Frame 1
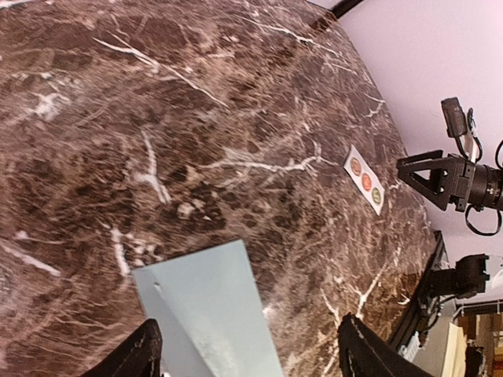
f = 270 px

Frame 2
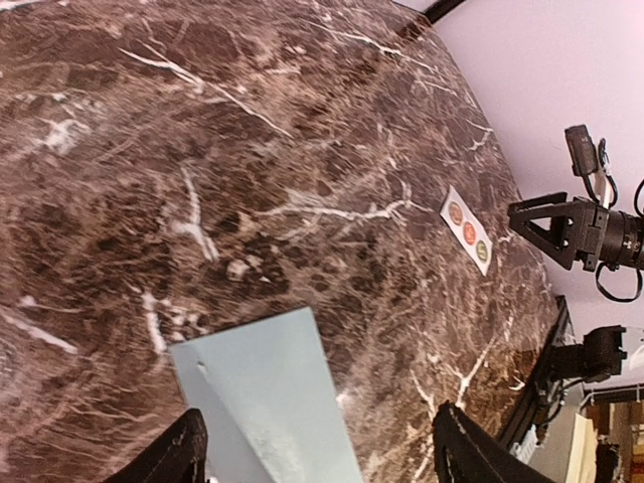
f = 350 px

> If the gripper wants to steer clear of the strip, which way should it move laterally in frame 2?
Left
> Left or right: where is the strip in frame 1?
Right
